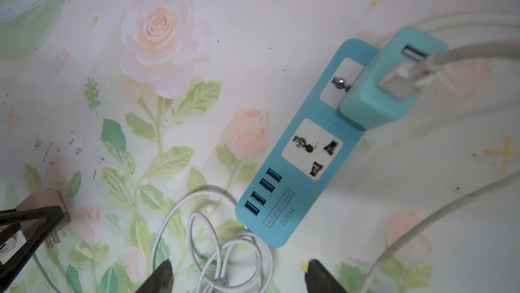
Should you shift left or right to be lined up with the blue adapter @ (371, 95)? right
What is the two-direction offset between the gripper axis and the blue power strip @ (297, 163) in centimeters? 4.5 right, then 1.6 up
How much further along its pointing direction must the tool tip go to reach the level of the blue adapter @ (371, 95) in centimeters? 4.3
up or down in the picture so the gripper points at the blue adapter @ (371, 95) up
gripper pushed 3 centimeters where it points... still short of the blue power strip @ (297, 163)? Yes.
